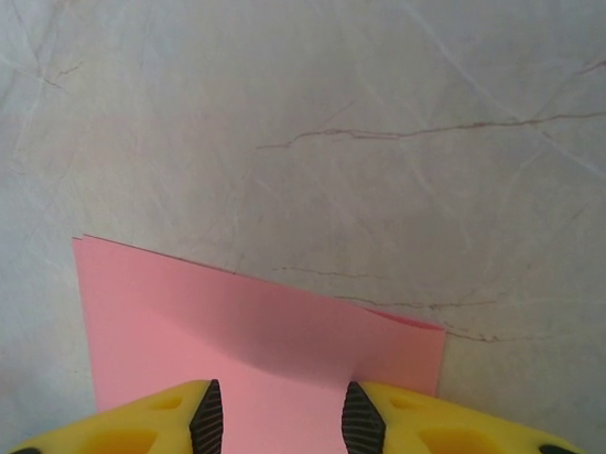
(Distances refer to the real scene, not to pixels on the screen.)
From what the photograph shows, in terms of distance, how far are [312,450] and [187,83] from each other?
0.287ft

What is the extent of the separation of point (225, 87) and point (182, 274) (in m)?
0.045

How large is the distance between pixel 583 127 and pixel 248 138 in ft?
0.184

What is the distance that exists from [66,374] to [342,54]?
131mm

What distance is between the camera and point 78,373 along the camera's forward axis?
134 mm

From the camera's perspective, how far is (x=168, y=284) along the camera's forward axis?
0.351ft

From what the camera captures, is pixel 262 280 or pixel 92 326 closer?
pixel 262 280

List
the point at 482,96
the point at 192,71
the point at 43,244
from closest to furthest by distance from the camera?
the point at 482,96 < the point at 192,71 < the point at 43,244

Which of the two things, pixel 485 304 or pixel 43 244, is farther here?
pixel 43 244

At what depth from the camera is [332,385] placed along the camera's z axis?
9.4 centimetres

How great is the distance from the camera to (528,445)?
2.52 inches

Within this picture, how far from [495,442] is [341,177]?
0.049 meters

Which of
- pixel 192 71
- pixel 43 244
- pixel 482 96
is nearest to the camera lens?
pixel 482 96

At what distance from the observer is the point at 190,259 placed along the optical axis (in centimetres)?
10.2

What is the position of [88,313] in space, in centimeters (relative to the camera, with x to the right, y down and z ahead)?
(-6.4, 2.6, 12.4)

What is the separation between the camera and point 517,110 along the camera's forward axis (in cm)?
6.7

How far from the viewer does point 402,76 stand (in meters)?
0.072

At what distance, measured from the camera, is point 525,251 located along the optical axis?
7.1 cm

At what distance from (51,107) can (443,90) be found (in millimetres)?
96

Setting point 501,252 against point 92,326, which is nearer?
point 501,252

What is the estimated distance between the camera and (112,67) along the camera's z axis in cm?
9.7

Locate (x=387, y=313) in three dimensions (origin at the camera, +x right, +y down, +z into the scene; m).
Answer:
(0.016, 0.017, 0.084)

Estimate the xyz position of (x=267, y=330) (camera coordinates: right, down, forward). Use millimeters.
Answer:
(-8, 23, 97)
